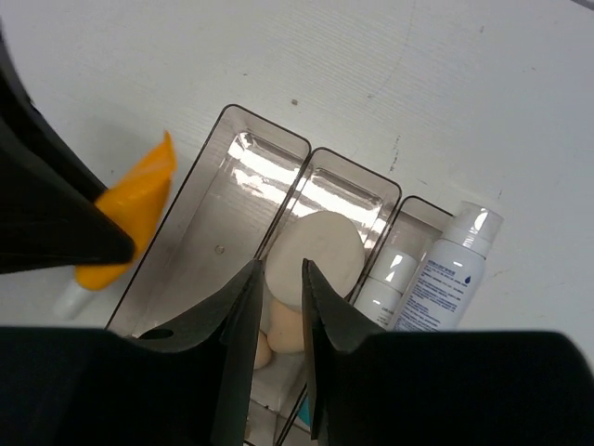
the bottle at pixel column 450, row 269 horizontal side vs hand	Right.
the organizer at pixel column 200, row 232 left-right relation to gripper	Left.
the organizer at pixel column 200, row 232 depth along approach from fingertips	5.1 inches.
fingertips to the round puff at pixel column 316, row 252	5.9 inches.
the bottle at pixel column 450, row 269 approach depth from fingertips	2.2 inches.
